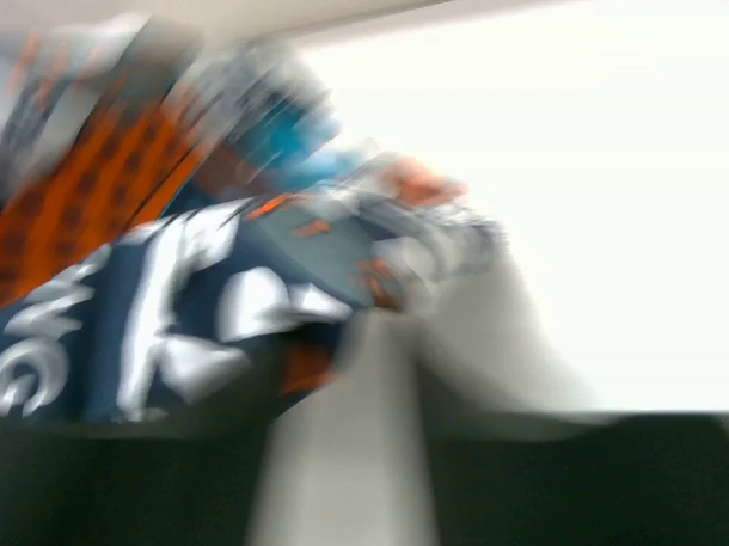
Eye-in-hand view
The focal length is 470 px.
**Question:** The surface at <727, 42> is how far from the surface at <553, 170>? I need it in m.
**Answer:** approximately 0.187 metres

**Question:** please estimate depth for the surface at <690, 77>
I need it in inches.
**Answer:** approximately 16.2 inches

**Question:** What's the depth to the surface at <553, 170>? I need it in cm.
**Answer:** approximately 41.4 centimetres

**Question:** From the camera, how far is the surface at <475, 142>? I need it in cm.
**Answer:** approximately 46.9 centimetres

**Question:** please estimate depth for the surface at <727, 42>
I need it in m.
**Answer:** approximately 0.407 metres

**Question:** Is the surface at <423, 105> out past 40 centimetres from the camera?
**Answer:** yes

